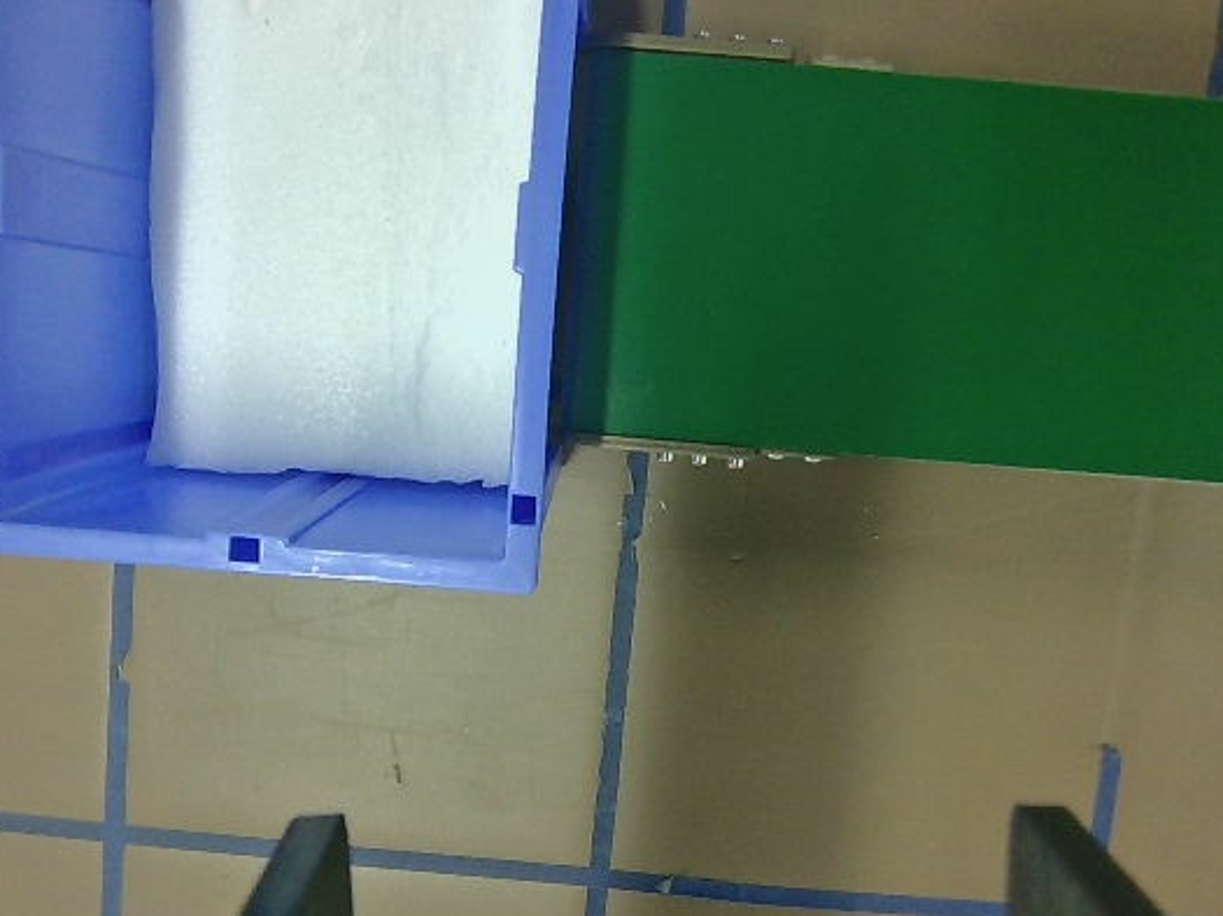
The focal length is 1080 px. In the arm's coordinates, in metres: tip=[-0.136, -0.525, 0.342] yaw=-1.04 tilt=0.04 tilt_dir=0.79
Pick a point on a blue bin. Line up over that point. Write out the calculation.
Blue bin: at (59, 481)
Where the gripper would land: (626, 514)
Gap right in the picture: about -0.218 m
Gap up in the picture: about 0.031 m
Picture right, in the arm's axes = (cos(yaw), sin(yaw)) = (cos(-1.04), sin(-1.04)) = (0.506, -0.862)
Picture up, in the arm's axes = (-sin(yaw), cos(yaw)) = (0.862, 0.506)
Move = gap right * picture right + gap up * picture up = -0.218 * (0.506, -0.862) + 0.031 * (0.862, 0.506) = (-0.084, 0.204) m
Goal = tip + move = (-0.136, -0.525) + (-0.084, 0.204) = (-0.220, -0.321) m
Length of the move = sqrt((-0.084)^2 + 0.204^2) = 0.221 m
Lined up before the move (within 0.02 m)? 0.221 >= 0.02, so no
